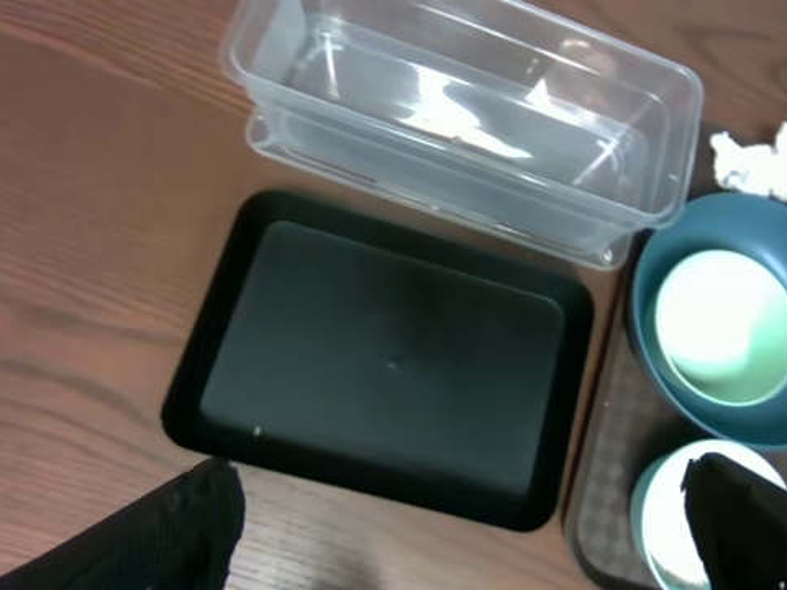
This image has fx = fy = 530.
Prompt: To get to the bowl at <741, 223> in this view, which way must the black tray at <381, 371> slide, left or right?
Response: Right

Prompt: Take the black tray at <381, 371> as the reference point: in the frame, is the bowl at <741, 223> up or down from it?
Response: Up

